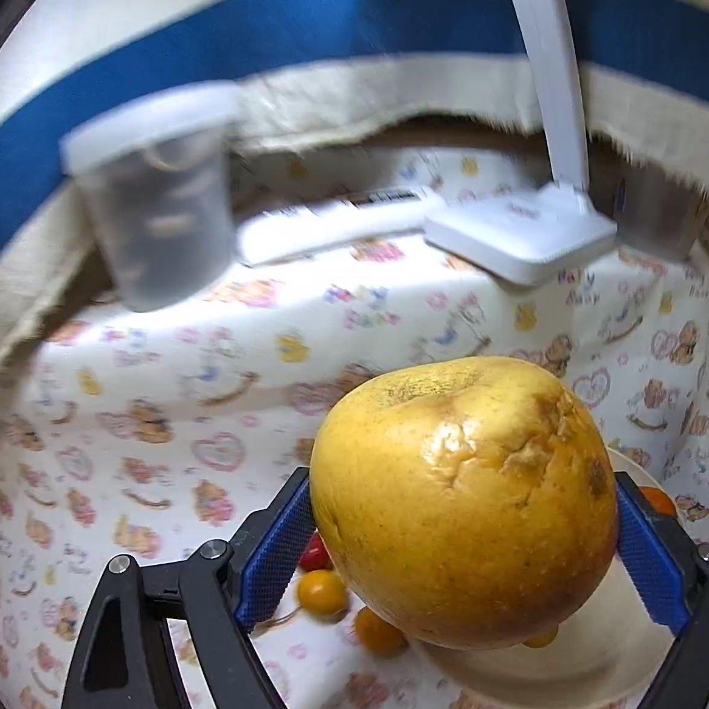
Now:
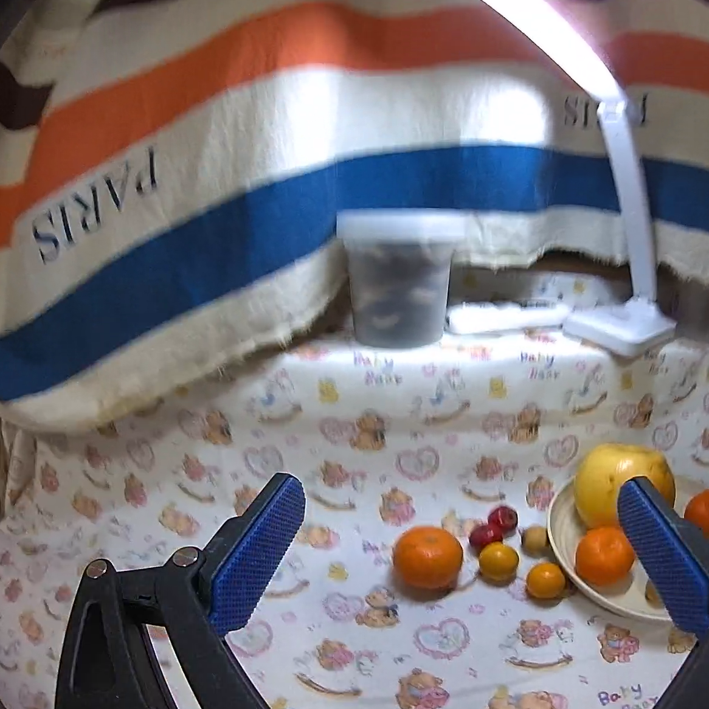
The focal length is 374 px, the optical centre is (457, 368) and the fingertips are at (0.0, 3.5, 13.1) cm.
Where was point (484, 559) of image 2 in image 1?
[302, 594]
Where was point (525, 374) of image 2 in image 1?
[336, 322]
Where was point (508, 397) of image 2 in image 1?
[312, 360]
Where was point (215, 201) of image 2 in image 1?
out of view
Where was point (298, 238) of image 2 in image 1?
[12, 201]
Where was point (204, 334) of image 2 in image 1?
out of view
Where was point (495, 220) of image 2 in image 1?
[290, 79]
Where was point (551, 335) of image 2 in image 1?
[401, 246]
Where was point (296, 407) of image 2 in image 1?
[71, 405]
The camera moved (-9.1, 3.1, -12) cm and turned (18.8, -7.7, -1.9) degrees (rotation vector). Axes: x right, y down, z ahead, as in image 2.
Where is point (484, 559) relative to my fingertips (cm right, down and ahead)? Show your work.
Same point in image 1: (302, 594)
Lens distortion: too large to triangulate
Estimated depth ≈ 24.6 cm
Right of the camera ≈ 2.0 cm
Down from the camera ≈ 13.9 cm
From the fingertips = (right, down, depth) - fingertips = (2.0, 13.9, 24.6) - (0.0, 3.5, 13.1) = (2.0, 10.4, 11.5) cm
Is that point where the fingertips would close? no
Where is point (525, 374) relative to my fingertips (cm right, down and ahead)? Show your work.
Same point in image 1: (336, 322)
Lens distortion: small
Without the rotation = (336, 322) rotated by (-18.8, 7.7, 1.9) degrees = (388, 443)
Parallax in x = 388 - 525 = -137 px
Pixels from centre = 388 - 457 = -69 px
Depth = (focal length * move right - pixels from centre * move ahead) / parallax = (374 * (-9.1) - (-69) * (-12)) / (-137) = (-3403.4 - 828) / (-137) = -4231.4 / (-137) = 30.9 cm
Right of the camera = (x - centre x) * depth / focal length = (525 - 457) * 30.9 / 374 = 5.6 cm
Down from the camera = (y - centre y) * depth / focal length = (374 - 368) * 30.9 / 374 = 0.5 cm
From the fingertips = (right, down, depth) - fingertips = (5.6, 0.5, 30.9) - (0.0, 3.5, 13.1) = (5.6, -3.0, 17.8) cm
Is that point where the fingertips would close? no
